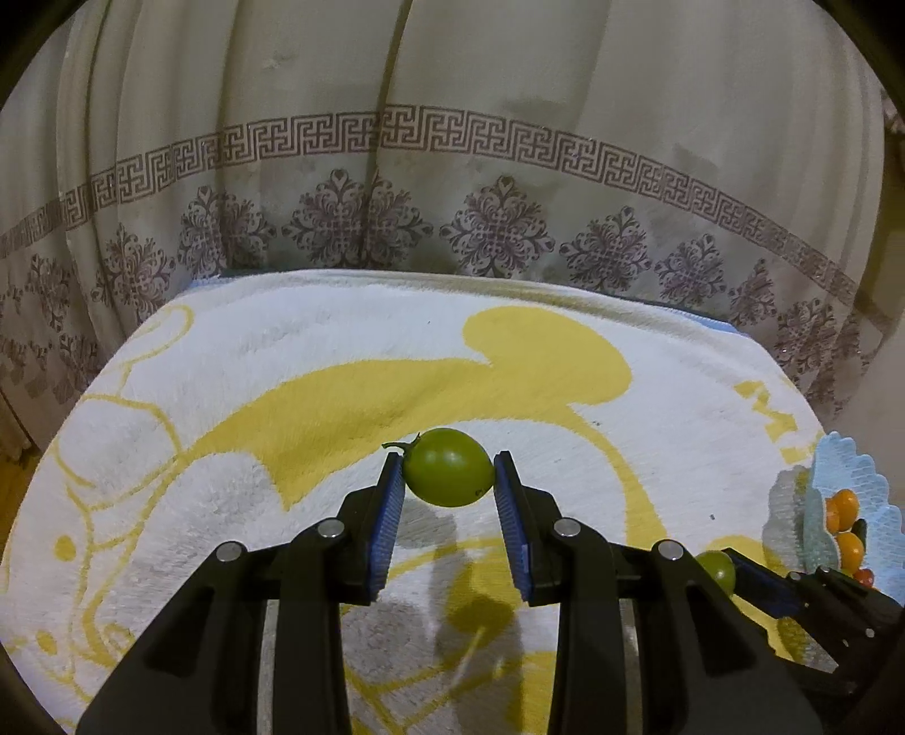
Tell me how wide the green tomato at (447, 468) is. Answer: 1.1 inches.
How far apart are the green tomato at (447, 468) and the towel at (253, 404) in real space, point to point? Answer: 6.2 inches.
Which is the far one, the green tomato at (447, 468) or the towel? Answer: The towel.
